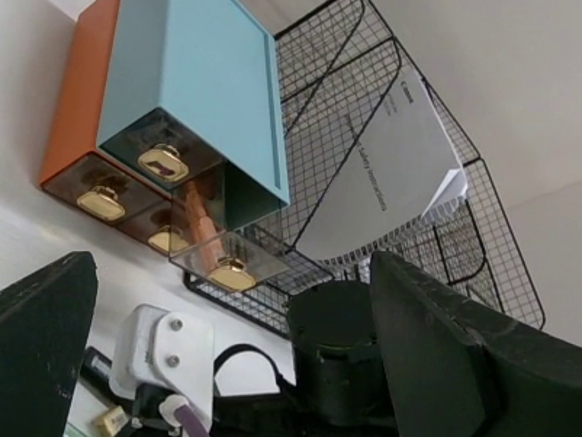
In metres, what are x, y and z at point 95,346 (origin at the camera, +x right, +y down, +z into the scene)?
(-0.158, 0.103, 0.449)

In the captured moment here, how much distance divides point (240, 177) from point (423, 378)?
1.368 feet

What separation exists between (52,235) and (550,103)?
2.555ft

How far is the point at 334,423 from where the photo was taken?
12.23 inches

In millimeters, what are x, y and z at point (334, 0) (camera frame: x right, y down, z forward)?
(50, -251, 650)

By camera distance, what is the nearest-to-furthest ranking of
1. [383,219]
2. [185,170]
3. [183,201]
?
[185,170] → [183,201] → [383,219]

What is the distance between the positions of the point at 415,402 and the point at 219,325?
1.642 feet

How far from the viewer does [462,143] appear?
3.153ft

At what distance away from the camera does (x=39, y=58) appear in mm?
516

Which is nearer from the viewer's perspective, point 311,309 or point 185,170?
point 311,309

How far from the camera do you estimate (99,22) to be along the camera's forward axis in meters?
0.531

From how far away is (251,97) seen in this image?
52.8 centimetres

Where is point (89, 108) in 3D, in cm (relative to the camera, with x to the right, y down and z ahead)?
(-16.8, -9.2, 45.8)

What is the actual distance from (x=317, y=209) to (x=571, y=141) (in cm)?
54.9

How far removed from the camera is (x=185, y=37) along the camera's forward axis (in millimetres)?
464

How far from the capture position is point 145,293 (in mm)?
522

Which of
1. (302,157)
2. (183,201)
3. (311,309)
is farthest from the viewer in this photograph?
(302,157)

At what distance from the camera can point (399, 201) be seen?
0.633 m

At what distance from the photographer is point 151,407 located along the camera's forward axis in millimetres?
264

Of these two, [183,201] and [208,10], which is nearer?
[183,201]

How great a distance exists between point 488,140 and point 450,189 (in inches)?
16.04

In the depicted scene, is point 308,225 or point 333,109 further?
point 333,109

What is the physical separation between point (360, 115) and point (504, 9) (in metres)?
0.272
